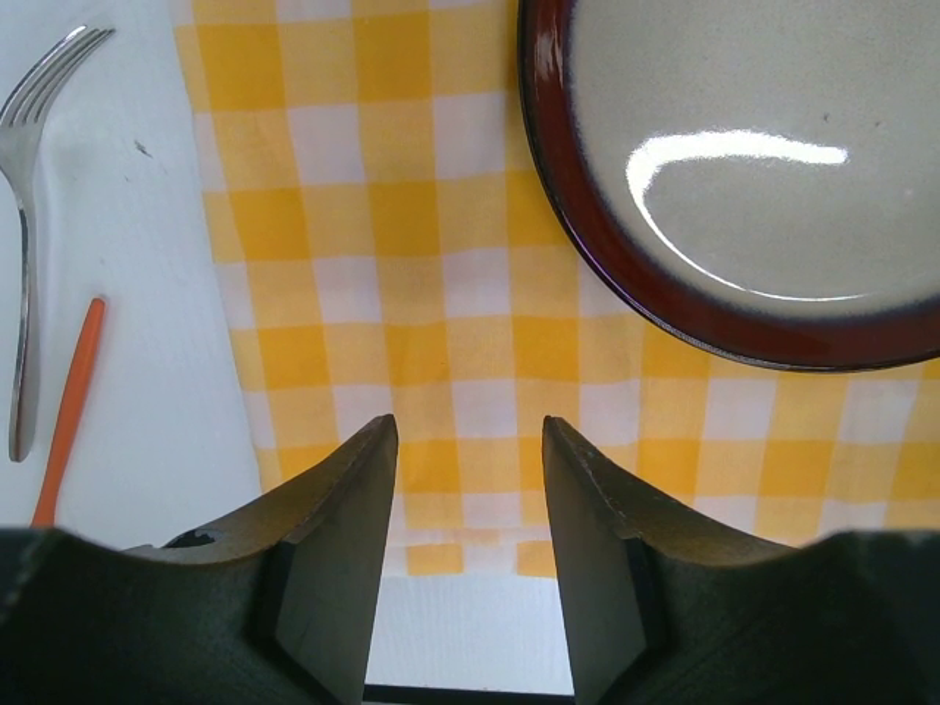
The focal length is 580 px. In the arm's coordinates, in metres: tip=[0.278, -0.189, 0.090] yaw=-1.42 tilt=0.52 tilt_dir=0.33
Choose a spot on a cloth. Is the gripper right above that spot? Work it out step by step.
Cloth: pixel (403, 275)
Spot straight below the gripper: (489, 339)
Offset right in the image ≈ -0.031 m
Offset up in the image ≈ 0.024 m
Image right, in the arm's axes = (cos(yaw), sin(yaw)) = (cos(-1.42), sin(-1.42)) = (0.150, -0.989)
Image up, in the arm's axes = (-sin(yaw), cos(yaw)) = (0.989, 0.150)
Move = offset right × image right + offset up × image up = -0.031 × (0.150, -0.989) + 0.024 × (0.989, 0.150) = (0.019, 0.034) m
Goal = tip + move = (0.278, -0.189) + (0.019, 0.034) = (0.297, -0.155) m
Distance to move = √(0.019² + 0.034²) = 0.039 m
Lined up (within 0.02 m)? 0.039 ≥ 0.02, so no
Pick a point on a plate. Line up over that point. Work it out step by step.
Plate: pixel (736, 153)
Spot straight below the gripper: (489, 339)
Offset right in the image ≈ 0.078 m
Offset up in the image ≈ 0.066 m
Image right, in the arm's axes = (cos(yaw), sin(yaw)) = (cos(-1.42), sin(-1.42)) = (0.150, -0.989)
Image up, in the arm's axes = (-sin(yaw), cos(yaw)) = (0.989, 0.150)
Move = offset right × image right + offset up × image up = 0.078 × (0.150, -0.989) + 0.066 × (0.989, 0.150) = (0.077, -0.067) m
Goal = tip + move = (0.278, -0.189) + (0.077, -0.067) = (0.355, -0.256) m
Distance to move = √(0.077² + (-0.067)²) = 0.102 m
Lined up to begin with (within 0.02 m)? 0.102 ≥ 0.02, so no
